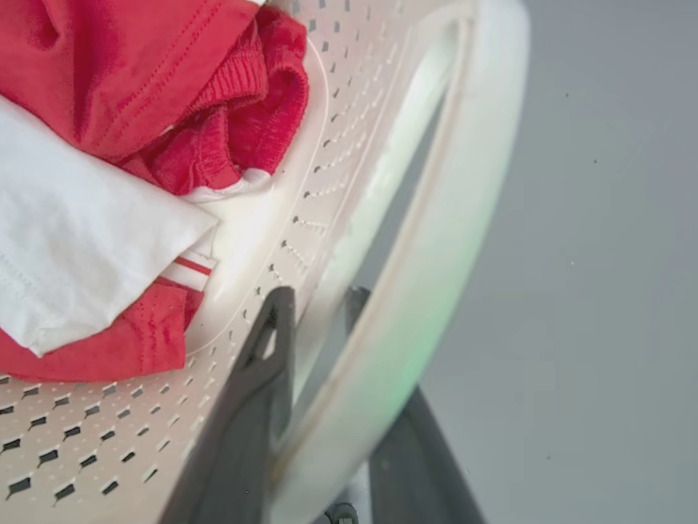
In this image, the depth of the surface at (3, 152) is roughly 17.1 cm.
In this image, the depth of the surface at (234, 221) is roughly 22.3 cm.
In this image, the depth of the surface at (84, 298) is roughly 18.2 cm.
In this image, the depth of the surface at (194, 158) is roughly 21.8 cm.
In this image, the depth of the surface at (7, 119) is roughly 17.2 cm.
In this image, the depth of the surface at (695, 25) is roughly 43.0 cm.
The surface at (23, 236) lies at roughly 17.1 cm from the camera.
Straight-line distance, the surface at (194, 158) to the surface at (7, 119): 7.7 cm.
